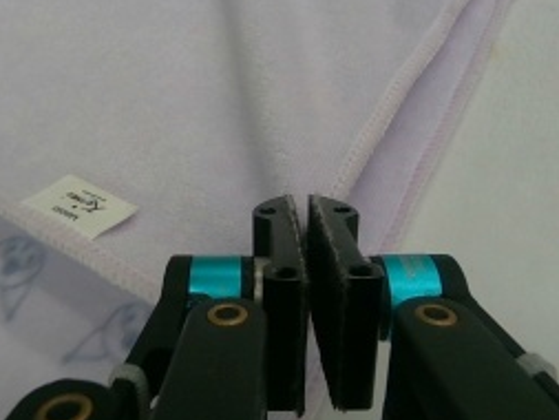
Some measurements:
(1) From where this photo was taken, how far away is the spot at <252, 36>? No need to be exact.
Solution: Around 19 centimeters
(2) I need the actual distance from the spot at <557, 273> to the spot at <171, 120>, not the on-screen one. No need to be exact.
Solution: Around 13 centimeters
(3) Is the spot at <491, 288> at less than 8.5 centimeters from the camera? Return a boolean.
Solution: False
